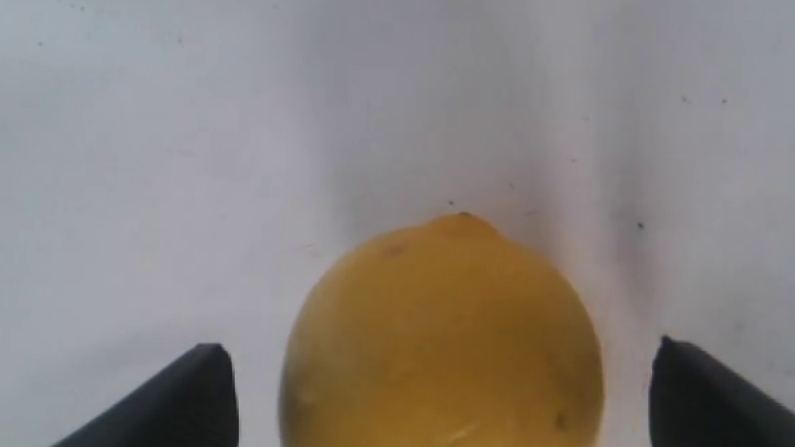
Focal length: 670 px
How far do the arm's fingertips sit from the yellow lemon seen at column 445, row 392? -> 29 mm
